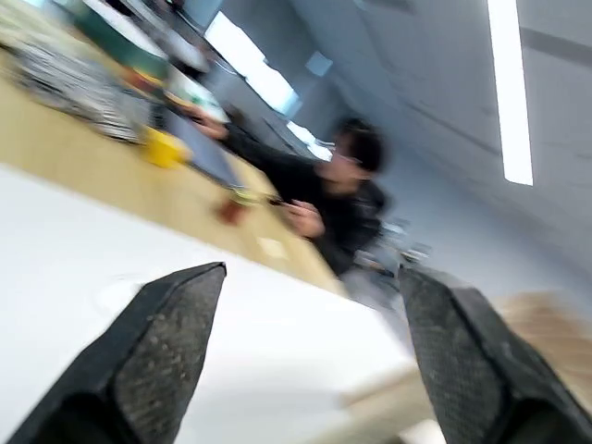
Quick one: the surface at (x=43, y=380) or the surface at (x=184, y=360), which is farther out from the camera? The surface at (x=43, y=380)
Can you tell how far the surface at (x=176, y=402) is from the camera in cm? Approximately 6.9 centimetres
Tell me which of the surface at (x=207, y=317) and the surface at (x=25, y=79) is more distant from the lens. The surface at (x=25, y=79)
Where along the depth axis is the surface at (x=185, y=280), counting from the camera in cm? Approximately 7.2 centimetres
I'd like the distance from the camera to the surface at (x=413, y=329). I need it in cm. Approximately 8.8 centimetres
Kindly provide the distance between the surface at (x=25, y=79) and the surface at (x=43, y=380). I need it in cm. Approximately 47.1 centimetres
